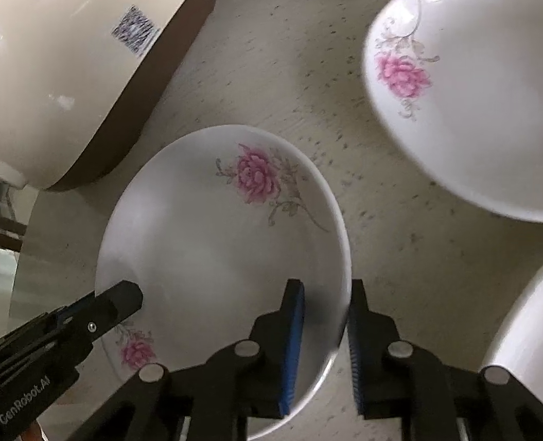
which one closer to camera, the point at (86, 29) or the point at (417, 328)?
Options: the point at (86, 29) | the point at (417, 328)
the point at (417, 328)
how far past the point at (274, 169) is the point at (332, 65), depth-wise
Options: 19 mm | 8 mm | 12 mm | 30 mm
30 mm
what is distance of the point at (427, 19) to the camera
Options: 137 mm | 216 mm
137 mm
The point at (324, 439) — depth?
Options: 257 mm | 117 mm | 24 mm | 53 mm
117 mm
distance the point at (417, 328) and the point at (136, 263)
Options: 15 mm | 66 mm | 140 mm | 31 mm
140 mm
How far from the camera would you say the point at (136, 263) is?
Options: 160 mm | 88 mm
160 mm
